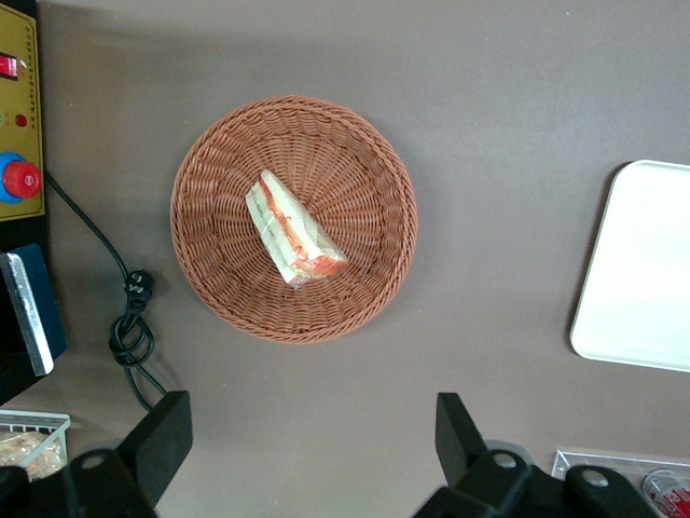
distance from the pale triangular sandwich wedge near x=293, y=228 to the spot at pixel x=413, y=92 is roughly 8.9 inches
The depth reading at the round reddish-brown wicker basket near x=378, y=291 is 20.2 inches.
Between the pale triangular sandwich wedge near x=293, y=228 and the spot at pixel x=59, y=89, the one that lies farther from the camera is the spot at pixel x=59, y=89.
